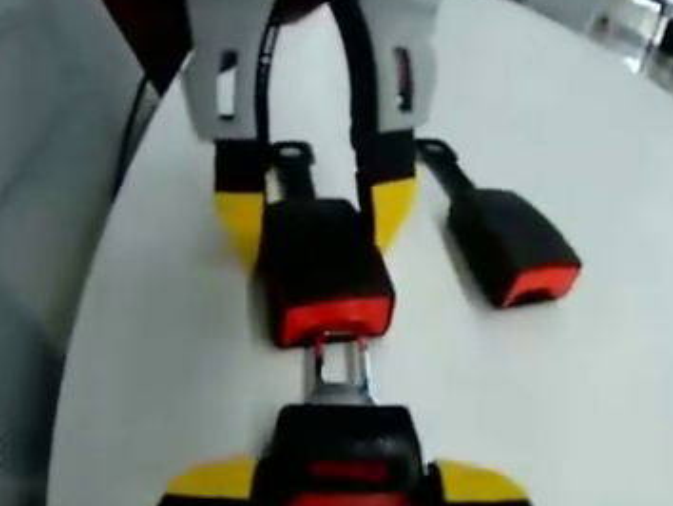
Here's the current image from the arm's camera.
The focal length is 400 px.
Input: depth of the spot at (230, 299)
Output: approximately 7.2 inches
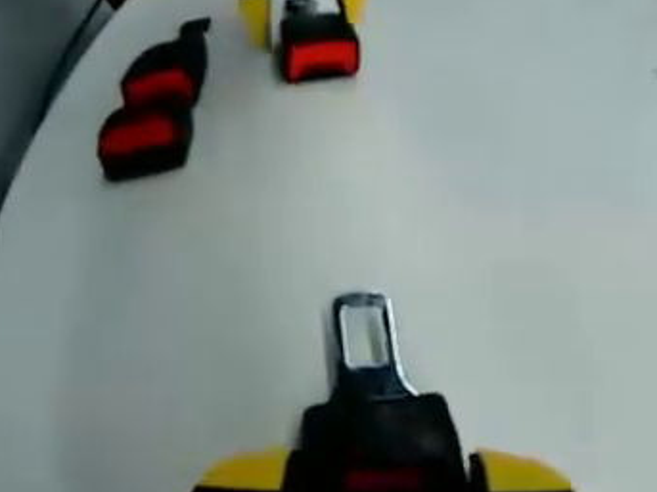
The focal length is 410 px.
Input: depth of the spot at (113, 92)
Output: approximately 10.5 inches
